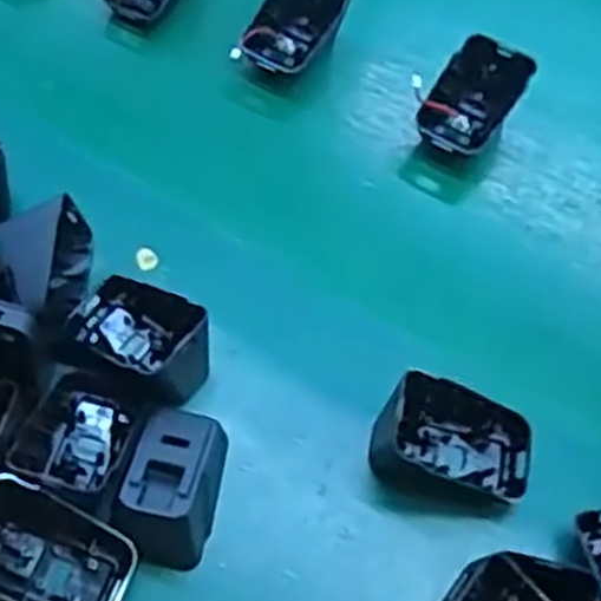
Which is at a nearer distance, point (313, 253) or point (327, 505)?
point (327, 505)

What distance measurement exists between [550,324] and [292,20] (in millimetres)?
237

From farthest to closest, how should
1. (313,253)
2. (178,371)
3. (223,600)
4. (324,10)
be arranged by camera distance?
(324,10) > (313,253) > (178,371) > (223,600)

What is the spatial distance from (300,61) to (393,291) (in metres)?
0.154

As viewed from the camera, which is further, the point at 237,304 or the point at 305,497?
the point at 237,304

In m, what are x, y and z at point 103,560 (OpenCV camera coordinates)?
(-0.084, 0.111, 0.395)

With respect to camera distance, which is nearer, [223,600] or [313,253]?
[223,600]

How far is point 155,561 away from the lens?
15.58 inches

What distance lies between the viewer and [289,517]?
41.6 cm

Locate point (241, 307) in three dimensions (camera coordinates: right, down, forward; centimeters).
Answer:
(-3.1, 0.4, 48.1)

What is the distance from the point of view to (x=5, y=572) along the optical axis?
389 mm

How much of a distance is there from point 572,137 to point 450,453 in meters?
0.226

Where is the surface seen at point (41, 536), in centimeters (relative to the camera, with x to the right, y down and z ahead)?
(-11.1, 10.2, 39.6)

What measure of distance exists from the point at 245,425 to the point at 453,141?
210 millimetres

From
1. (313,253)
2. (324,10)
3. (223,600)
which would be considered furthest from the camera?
(324,10)

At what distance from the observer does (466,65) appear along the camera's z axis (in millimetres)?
544

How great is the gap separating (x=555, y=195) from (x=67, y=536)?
12.74 inches

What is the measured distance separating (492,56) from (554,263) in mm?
122

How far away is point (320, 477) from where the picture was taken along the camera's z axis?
0.431 m

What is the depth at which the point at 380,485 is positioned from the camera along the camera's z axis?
43.2cm

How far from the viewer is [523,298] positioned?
51.5 cm

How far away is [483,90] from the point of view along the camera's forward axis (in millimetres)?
545

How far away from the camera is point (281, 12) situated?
57.5 cm
